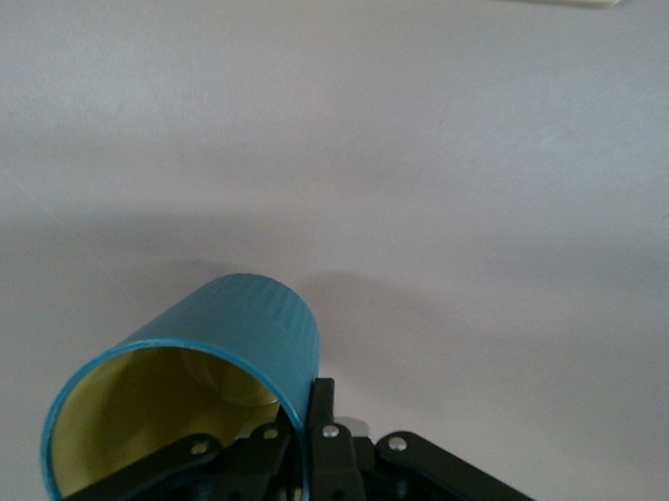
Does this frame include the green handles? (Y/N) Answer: N.
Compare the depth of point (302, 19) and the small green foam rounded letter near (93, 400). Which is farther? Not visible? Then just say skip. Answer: skip
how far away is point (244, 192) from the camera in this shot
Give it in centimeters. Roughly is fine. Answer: About 28 centimeters.
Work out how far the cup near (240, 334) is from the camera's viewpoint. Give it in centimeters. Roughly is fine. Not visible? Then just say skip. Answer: About 14 centimeters.
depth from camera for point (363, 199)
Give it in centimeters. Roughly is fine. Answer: About 28 centimeters.
